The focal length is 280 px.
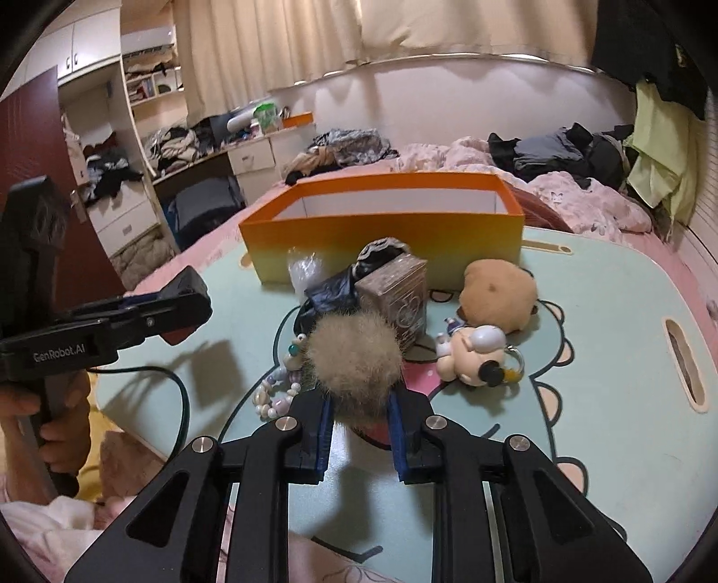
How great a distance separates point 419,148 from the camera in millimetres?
1045

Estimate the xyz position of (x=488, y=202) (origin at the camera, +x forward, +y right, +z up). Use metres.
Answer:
(0.262, 0.143, 0.107)

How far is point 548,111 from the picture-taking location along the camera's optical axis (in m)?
0.809

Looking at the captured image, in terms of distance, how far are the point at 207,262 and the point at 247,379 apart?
0.390m

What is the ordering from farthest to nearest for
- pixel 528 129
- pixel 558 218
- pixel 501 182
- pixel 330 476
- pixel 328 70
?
pixel 328 70 → pixel 528 129 → pixel 558 218 → pixel 501 182 → pixel 330 476

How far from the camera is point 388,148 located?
1.339 metres

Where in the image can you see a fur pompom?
[355, 359]

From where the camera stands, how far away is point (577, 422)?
10.4 centimetres

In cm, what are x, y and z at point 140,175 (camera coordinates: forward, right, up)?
(126.5, -142.9, 83.5)

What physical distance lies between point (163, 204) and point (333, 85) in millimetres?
1366

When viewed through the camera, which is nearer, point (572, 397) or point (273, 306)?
point (572, 397)

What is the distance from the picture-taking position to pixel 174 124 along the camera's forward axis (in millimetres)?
1500

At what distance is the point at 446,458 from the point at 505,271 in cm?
13.9

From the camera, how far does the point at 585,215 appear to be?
0.497 m

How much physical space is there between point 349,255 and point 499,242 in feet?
0.373

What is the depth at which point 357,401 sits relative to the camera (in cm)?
10.3

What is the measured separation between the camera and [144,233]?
143.8 centimetres

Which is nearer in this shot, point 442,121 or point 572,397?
point 572,397
